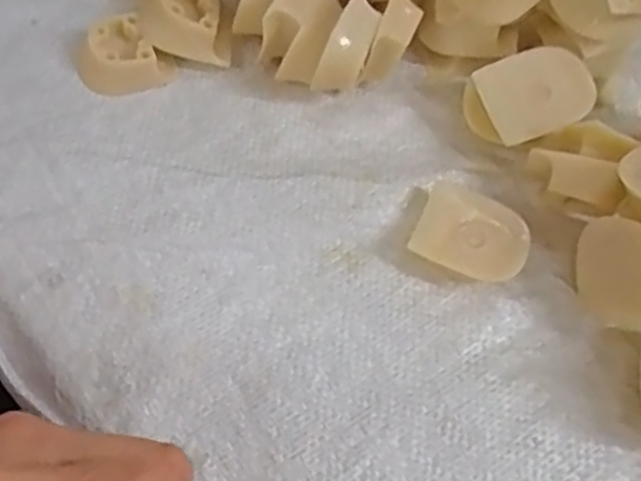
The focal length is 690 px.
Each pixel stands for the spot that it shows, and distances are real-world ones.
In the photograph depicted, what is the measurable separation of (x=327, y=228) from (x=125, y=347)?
106 mm

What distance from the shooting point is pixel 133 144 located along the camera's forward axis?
324mm

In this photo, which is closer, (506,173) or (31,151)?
(31,151)

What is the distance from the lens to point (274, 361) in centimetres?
29.2

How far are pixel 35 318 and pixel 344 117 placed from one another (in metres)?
0.176

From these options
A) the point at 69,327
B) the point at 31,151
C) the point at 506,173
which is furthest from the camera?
the point at 506,173

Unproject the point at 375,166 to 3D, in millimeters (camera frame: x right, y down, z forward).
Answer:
(25, -34, 338)

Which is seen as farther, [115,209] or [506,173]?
[506,173]

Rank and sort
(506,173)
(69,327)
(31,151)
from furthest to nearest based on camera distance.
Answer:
(506,173) → (31,151) → (69,327)

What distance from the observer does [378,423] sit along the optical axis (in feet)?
0.954

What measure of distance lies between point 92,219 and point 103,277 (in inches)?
1.14

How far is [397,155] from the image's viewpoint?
0.345m

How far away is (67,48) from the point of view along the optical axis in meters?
0.340

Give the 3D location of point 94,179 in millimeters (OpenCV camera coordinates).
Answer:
(-104, -28, 311)

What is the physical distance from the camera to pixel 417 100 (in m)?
0.363

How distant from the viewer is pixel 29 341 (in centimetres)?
28.0

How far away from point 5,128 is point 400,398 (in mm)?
218

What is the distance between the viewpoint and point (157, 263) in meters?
0.300

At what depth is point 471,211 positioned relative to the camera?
0.322 m

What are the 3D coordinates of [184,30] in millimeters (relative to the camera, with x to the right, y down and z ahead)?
(-65, -100, 330)

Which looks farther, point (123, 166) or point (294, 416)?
point (123, 166)

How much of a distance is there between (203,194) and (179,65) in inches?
2.86
